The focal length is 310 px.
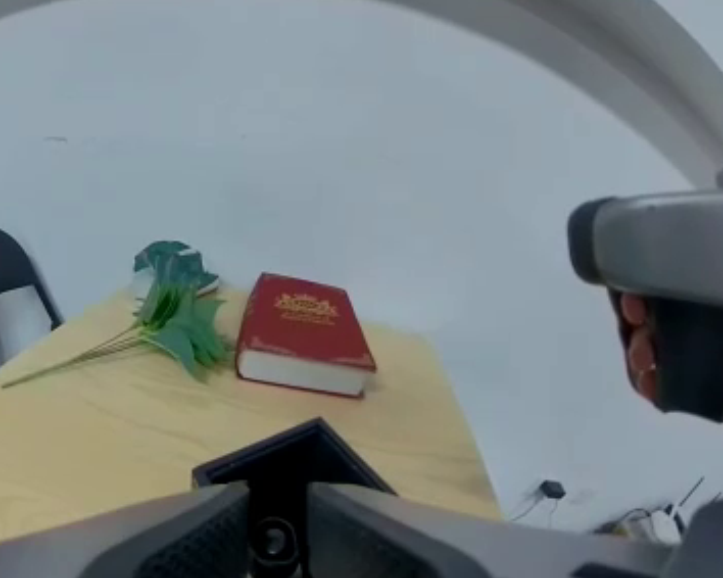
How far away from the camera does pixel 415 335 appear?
0.66 m

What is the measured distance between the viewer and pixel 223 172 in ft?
1.77

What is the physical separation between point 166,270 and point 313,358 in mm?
286

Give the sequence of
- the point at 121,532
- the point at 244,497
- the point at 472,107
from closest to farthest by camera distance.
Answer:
1. the point at 121,532
2. the point at 244,497
3. the point at 472,107

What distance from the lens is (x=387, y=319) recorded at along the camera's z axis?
0.66 m

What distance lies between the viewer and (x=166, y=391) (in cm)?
28.7

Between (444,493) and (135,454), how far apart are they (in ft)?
1.07

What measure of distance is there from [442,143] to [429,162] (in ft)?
0.13

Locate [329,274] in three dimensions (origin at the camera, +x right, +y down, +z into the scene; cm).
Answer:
(-6.2, -2.9, 62.3)

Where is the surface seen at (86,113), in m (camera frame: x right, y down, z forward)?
(-0.554, -0.413, 0.462)

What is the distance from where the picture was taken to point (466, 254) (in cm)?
62.7

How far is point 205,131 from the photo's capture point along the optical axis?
513 mm

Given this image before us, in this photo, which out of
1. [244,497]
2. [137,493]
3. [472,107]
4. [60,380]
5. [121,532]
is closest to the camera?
[121,532]

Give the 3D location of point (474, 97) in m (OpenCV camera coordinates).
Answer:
(0.217, -0.347, 0.538)

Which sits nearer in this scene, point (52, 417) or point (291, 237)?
point (52, 417)

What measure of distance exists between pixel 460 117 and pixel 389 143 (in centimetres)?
14.1

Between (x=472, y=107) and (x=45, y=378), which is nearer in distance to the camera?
(x=45, y=378)

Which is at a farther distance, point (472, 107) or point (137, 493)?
point (472, 107)

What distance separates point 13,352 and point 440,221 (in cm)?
139.3

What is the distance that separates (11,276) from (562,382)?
1430 mm

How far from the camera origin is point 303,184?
0.56 m

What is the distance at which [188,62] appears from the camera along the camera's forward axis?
46.8cm

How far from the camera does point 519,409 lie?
2.485ft
